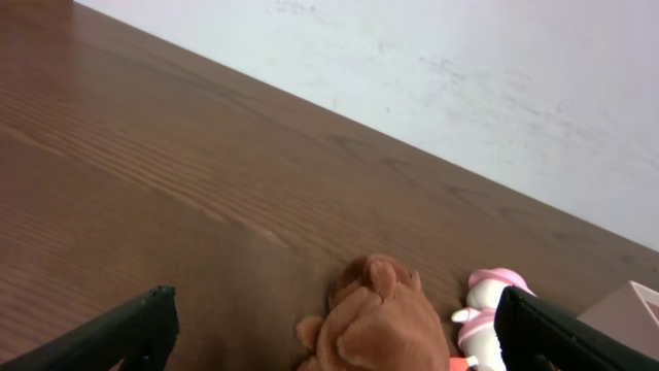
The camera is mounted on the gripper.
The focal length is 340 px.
Along the gripper's axis, how far is the plush @ x=378, y=334 ahead of the jaws? Use a full sentence.
Measured along the approach axis, the fingertips are short of the plush @ x=378, y=334 by 5.6 cm.
Operator check: the plush @ x=378, y=334 left or right of TCP? Use a full sentence.
To reach the plush @ x=378, y=334, the hand has to go right.
In the wrist cam view, is the plush @ x=378, y=334 up or down from where the gripper points, and by how much? Use a full sentence.
In the tool frame, the plush @ x=378, y=334's up/down displacement from the approach line is 8.0 cm down.
